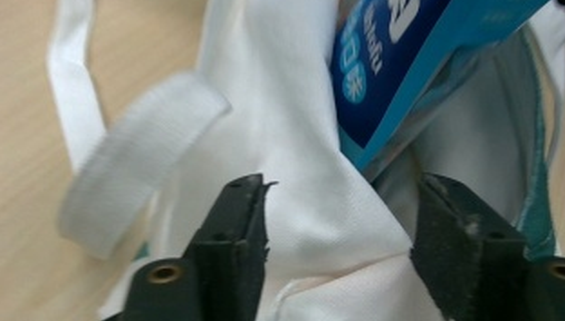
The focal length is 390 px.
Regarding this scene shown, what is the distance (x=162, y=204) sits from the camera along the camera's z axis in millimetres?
209

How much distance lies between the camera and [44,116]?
24.4 cm

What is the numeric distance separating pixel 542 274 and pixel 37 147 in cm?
25.0

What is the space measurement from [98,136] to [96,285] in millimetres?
90

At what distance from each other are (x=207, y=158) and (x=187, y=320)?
0.485 ft

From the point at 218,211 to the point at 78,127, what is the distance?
0.639 feet

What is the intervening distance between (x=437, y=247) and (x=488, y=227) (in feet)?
0.055

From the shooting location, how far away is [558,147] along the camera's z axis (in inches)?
11.89

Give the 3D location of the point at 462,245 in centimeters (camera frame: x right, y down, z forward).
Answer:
(3.6, 1.7, 7.6)

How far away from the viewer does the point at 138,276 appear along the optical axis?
68mm

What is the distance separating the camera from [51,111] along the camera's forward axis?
0.811 feet

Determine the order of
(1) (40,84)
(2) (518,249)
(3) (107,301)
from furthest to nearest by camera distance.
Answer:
(1) (40,84), (3) (107,301), (2) (518,249)

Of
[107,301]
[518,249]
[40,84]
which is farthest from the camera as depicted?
[40,84]

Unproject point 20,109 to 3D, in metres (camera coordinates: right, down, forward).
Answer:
(-0.155, -0.030, 0.244)

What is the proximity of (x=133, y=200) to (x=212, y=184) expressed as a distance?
40mm

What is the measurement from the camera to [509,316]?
0.070 meters

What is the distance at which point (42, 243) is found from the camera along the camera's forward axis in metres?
0.202

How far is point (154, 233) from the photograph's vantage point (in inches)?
8.24

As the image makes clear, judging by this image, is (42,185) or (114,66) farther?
(114,66)

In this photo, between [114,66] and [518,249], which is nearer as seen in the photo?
[518,249]

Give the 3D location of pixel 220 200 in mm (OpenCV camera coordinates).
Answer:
(-14, 9, 89)

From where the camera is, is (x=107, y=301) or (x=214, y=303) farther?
(x=107, y=301)

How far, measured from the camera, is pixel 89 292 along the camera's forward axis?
193 mm
